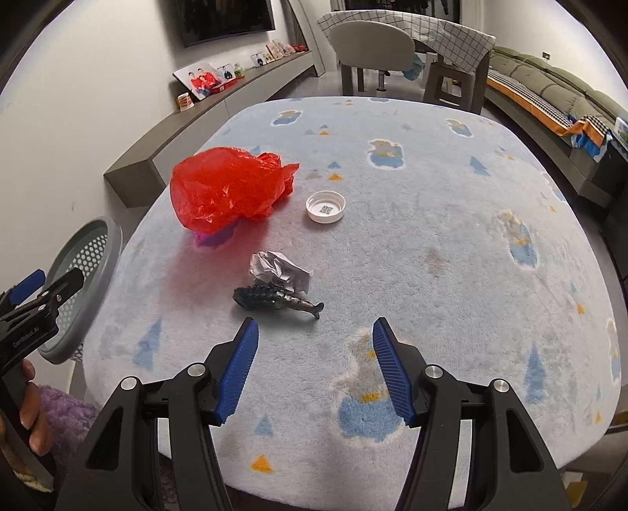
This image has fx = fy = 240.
Looking at this photo, would you say the point at x=251, y=387 is nearer to the camera than the round white plastic bottle cap seen at x=325, y=207? Answer in JSON.
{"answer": true}
Looking at this photo, would you say the point at x=166, y=249 is nearer to the camera than the crinkly translucent red plastic bag seen at x=229, y=188? Answer in JSON.
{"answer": false}
Looking at this photo, would you say the point at x=319, y=392 is nearer to the camera than the point at x=306, y=282? Answer in JSON.
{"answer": true}
Looking at this photo, would you say the point at x=153, y=122 is nearer to the camera than the point at x=475, y=331? Answer in JSON.
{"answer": false}
